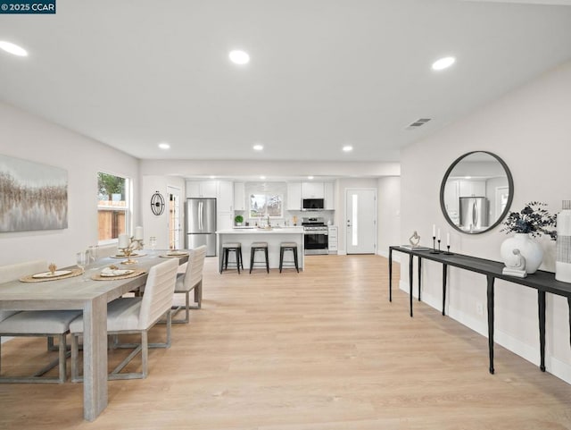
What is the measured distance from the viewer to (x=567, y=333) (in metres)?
2.08

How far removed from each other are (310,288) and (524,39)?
12.9ft

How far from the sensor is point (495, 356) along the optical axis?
250 centimetres

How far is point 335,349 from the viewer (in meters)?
2.63

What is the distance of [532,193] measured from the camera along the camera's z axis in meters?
2.40

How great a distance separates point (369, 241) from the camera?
8.38 metres

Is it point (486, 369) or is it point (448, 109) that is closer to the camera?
point (486, 369)

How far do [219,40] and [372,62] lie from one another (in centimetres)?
111

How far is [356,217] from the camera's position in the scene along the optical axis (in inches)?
328

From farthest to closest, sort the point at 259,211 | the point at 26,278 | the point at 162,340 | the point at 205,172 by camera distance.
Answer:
1. the point at 259,211
2. the point at 205,172
3. the point at 162,340
4. the point at 26,278

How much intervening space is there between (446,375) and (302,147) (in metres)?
3.67

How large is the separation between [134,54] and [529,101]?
319cm

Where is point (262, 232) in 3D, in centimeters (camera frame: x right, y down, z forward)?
(-50, 39, 613)

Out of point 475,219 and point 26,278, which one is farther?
point 475,219

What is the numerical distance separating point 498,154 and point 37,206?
4935 millimetres

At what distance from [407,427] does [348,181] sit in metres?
7.05

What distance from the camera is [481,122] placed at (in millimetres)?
2971

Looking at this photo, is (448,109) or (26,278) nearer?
(26,278)

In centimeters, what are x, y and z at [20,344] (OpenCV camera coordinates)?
(-261, 128, 279)

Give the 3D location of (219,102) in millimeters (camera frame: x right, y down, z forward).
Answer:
(-664, -1138, 2854)

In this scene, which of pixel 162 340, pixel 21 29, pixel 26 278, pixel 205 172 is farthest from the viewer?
pixel 205 172

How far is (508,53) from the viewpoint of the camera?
197 cm

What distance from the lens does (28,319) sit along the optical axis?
6.90 feet
